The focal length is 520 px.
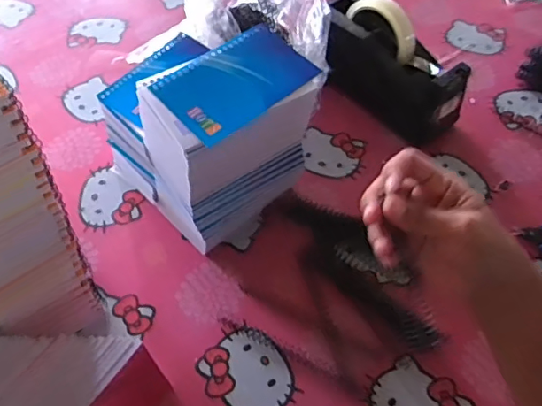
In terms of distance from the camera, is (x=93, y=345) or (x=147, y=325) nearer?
(x=93, y=345)

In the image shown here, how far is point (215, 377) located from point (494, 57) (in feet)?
1.880

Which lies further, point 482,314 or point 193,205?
point 193,205

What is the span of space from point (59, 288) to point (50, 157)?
0.736ft

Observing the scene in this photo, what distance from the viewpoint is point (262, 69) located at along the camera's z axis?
44.5 cm

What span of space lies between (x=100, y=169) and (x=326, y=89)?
0.299 meters

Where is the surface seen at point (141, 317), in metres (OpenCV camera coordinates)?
(-0.126, 0.111, 0.502)

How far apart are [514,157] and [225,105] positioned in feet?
1.261

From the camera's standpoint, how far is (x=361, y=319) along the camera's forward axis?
0.504 meters

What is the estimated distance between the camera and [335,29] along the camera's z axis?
63.2 cm

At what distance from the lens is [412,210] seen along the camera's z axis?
14.27 inches

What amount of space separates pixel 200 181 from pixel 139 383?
18.2cm

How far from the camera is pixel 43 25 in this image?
2.447 feet

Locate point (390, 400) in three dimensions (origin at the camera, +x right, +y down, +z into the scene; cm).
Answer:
(10.3, 17.2, 47.3)

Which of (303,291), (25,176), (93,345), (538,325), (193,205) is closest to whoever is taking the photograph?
(25,176)

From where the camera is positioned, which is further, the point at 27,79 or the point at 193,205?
the point at 27,79

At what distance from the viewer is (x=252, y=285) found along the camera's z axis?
20.66 inches

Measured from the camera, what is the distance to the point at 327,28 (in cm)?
60.7

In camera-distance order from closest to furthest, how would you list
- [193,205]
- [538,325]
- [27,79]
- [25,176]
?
[25,176] → [538,325] → [193,205] → [27,79]

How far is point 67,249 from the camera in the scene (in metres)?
0.411

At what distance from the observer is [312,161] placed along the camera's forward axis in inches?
24.32

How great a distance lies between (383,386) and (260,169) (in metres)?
0.226

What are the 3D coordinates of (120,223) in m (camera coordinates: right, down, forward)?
(-0.165, 0.022, 0.563)
